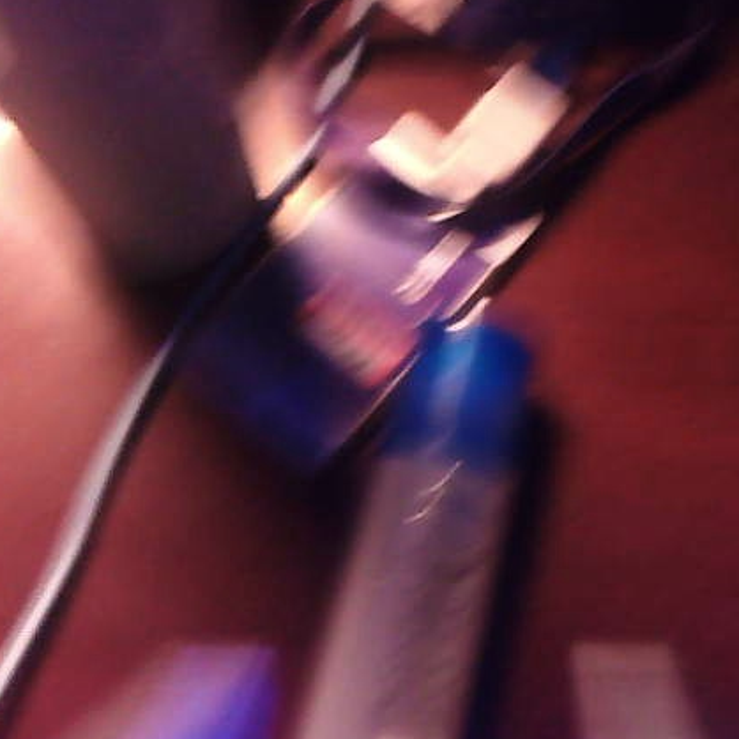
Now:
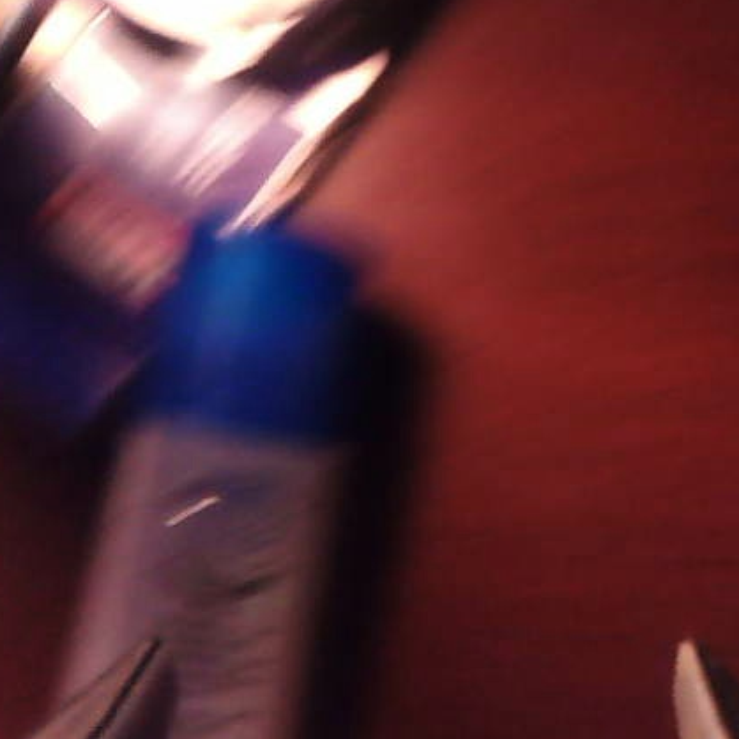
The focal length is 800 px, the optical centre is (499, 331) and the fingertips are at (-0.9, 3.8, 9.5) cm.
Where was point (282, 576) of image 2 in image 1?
[478, 569]
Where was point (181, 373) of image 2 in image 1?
[421, 421]
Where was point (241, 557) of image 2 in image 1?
[454, 551]
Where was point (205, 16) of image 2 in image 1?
[427, 177]
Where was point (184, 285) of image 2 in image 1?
[422, 360]
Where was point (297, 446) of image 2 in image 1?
[489, 477]
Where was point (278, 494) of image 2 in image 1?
[477, 509]
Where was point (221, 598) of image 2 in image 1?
[443, 580]
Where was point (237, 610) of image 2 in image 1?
[451, 590]
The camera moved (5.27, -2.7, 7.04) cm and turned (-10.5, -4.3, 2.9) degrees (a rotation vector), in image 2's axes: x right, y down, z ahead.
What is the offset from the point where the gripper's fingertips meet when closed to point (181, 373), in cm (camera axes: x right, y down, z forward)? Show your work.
Match in image 1: (421, 421)
Lens distortion: small
Without the rotation = (421, 421) rotated by (10.5, 4.3, -2.9) degrees = (483, 276)
Shift in x = 483 - 181 = 302 px
Pixels from centre = 483 - 499 = -16 px
Depth = (focal length × move right - pixels from centre × move ahead) / shift = (800 × 5.27 - (-16) × 7.04) / 302 = (4216 - (-112.64)) / 302 = 4328.64 / 302 = 14.3 cm
Right of the camera = (x - centre x) × depth / focal length = (181 - 499) × 14.3 / 800 = -5.7 cm
Down from the camera = (y - centre y) × depth / focal length = (373 - 331) × 14.3 / 800 = 0.8 cm
Offset = (right, down, depth) - fingertips = (-5.7, 0.8, 14.3) - (-0.9, 3.8, 9.5) = (-4.8, -3.0, 4.8) cm
Would the fingertips close on that exact spot? no
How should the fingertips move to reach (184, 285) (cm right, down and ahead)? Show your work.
Match in image 1: (422, 360)
Lens distortion: small
Without the rotation = (422, 360) rotated by (10.5, 4.3, -2.9) degrees = (480, 215)
Shift in x = 480 - 184 = 296 px
Pixels from centre = 480 - 499 = -19 px
Depth = (focal length × move right - pixels from centre × move ahead) / shift = (800 × 5.27 - (-19) × 7.04) / 296 = (4216 - (-133.76)) / 296 = 4349.76 / 296 = 14.7 cm
Right of the camera = (x - centre x) × depth / focal length = (184 - 499) × 14.7 / 800 = -5.8 cm
Down from the camera = (y - centre y) × depth / focal length = (285 - 331) × 14.7 / 800 = -0.8 cm
Offset = (right, down, depth) - fingertips = (-5.8, -0.8, 14.7) - (-0.9, 3.8, 9.5) = (-4.9, -4.6, 5.2) cm
Would the fingertips close on that exact spot? no
